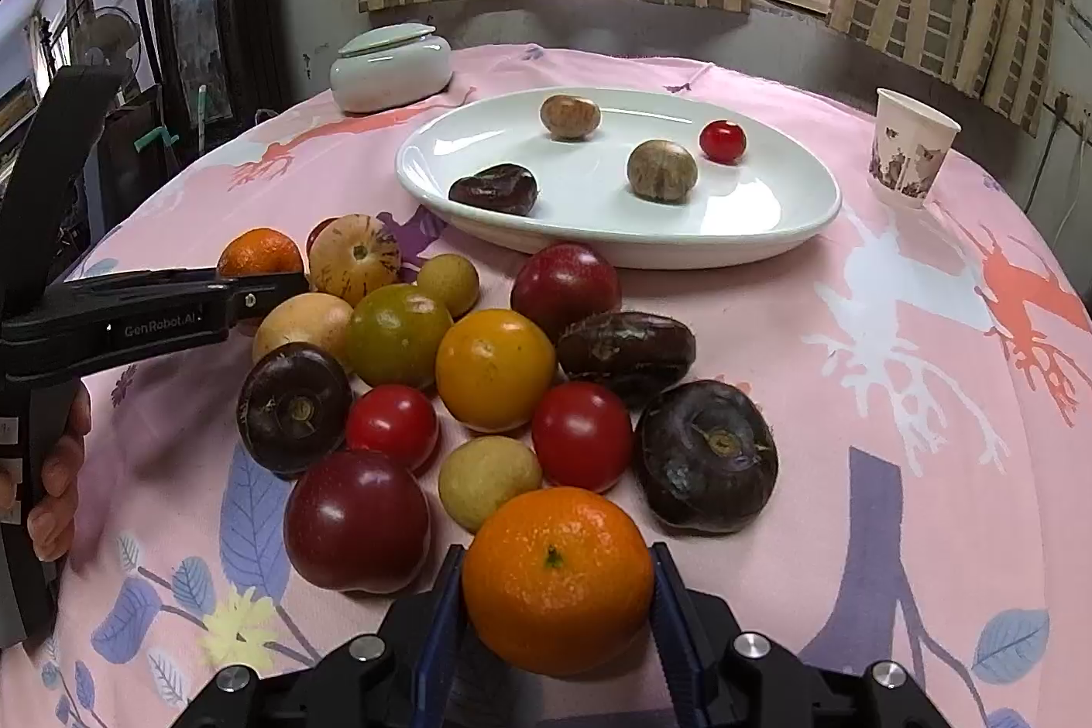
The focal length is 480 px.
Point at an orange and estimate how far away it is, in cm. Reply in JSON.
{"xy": [557, 578], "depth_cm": 9.2}
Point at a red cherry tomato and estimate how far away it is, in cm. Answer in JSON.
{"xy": [582, 428], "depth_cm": 13.0}
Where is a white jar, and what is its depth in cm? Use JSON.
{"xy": [397, 64], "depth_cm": 34.9}
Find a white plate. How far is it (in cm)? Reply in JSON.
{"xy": [750, 211], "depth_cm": 23.1}
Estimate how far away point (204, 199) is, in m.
0.294
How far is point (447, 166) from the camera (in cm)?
25.2
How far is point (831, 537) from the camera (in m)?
0.131
